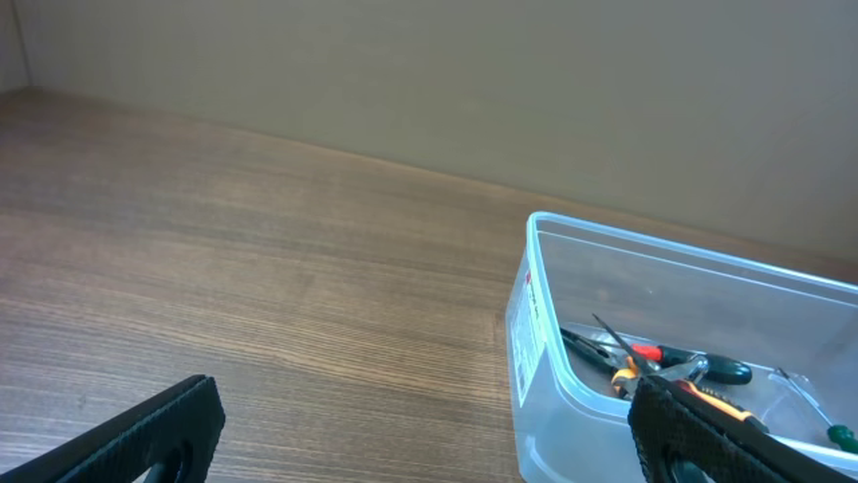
Question: How far off are the gripper fingertips from the container @ (x=680, y=295)?
Answer: around 33.6 centimetres

